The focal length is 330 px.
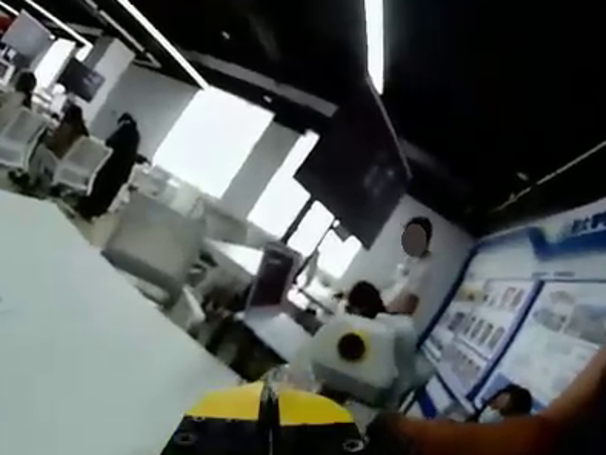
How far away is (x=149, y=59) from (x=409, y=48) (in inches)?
206.37

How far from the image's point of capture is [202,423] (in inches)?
3.02

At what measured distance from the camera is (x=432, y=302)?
165.61 inches

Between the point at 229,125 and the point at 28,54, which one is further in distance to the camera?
the point at 229,125

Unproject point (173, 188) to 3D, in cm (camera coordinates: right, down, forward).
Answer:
(-173.7, -53.6, 412.5)

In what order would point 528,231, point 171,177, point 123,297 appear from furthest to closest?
point 171,177
point 528,231
point 123,297

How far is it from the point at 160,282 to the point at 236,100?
15.129 ft

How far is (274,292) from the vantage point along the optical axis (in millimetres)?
1072

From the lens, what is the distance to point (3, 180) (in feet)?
7.11

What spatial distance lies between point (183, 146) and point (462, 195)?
4.46 m

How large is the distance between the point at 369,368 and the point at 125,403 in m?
0.46

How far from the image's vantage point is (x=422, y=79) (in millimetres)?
2675

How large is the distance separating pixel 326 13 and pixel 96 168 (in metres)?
2.68

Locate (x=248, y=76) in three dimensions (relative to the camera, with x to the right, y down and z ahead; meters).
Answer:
(-0.759, -2.230, 4.378)

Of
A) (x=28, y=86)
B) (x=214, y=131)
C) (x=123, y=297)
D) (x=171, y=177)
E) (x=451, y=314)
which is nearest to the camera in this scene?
(x=123, y=297)

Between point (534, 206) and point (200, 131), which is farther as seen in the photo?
point (200, 131)

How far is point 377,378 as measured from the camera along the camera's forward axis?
227 mm

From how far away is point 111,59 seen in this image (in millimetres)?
4777

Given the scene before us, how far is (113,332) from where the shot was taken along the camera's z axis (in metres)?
0.61

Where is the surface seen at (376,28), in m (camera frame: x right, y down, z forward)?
(0.496, -1.270, 1.774)

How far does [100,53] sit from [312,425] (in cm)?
674.4

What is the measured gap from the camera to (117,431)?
1.224 feet

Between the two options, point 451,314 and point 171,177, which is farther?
point 171,177
